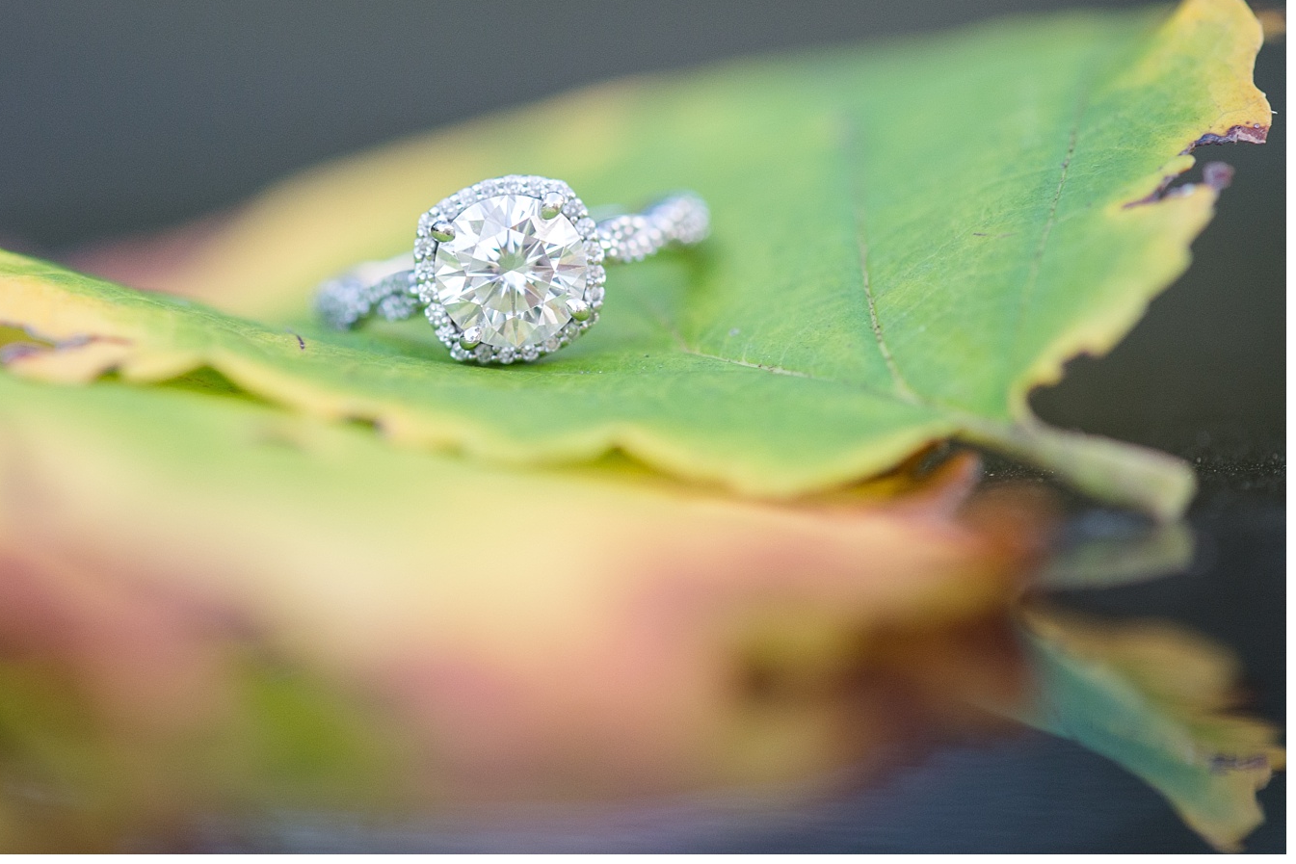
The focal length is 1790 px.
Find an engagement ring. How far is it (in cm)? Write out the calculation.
Location: (509, 268)
Opposite edges: (318, 309), (706, 220)
Size in the image = √((706 − 318)² + (309 − 220)²) = 398 px
Actual size ≈ 2.0 cm
Depth = focal length × actual size / size in the image = 1790 × 2.0 / 398 = 9.0 cm
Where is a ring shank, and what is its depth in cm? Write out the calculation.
Location: (402, 280)
Opposite edges: (315, 308), (710, 214)
Size in the image = √((710 − 315)² + (308 − 214)²) = 406 px
Actual size ≈ 2.2 cm
Depth = focal length × actual size / size in the image = 1790 × 2.2 / 406 = 9.7 cm
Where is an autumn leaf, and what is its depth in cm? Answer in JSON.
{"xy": [691, 350], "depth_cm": 8.5}
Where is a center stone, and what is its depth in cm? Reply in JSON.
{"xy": [511, 272], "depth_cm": 8.6}
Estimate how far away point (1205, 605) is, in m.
0.074
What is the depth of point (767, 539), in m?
0.072
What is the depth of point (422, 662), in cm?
7.1
